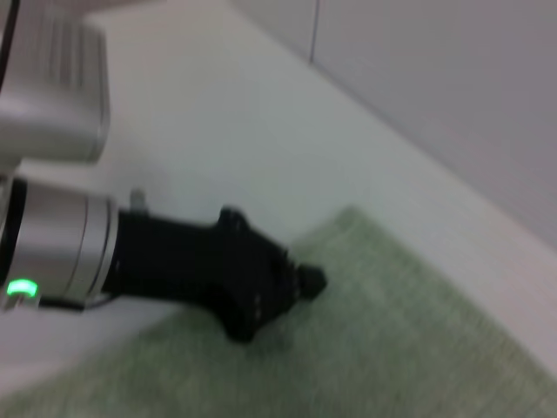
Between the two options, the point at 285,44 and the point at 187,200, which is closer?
the point at 187,200

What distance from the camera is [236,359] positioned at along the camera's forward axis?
1.055ft

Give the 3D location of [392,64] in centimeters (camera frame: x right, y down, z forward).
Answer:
(9.7, -13.1, 47.9)

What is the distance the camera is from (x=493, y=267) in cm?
39.6

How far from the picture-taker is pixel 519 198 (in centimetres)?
42.5

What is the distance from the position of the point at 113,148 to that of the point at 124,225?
0.700ft

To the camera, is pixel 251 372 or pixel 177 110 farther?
pixel 177 110

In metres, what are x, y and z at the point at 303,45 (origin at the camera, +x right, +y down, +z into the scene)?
(0.020, -0.179, 0.575)

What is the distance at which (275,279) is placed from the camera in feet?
1.019

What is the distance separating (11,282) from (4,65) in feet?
0.312

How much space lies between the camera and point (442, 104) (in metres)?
0.449

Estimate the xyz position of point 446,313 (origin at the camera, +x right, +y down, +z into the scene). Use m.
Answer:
(0.110, 0.070, 0.360)

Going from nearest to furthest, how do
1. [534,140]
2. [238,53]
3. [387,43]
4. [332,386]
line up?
[332,386]
[534,140]
[387,43]
[238,53]

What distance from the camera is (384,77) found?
0.494 meters

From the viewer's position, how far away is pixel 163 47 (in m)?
0.574

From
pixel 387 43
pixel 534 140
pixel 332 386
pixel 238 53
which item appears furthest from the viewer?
pixel 238 53

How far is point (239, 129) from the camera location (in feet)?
1.598

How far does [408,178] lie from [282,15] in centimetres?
25.0

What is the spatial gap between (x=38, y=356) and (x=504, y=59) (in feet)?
1.214

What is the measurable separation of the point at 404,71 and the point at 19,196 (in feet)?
1.131

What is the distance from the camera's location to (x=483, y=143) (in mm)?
432

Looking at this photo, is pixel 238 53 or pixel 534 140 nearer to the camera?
pixel 534 140

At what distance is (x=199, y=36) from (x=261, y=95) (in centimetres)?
12.8
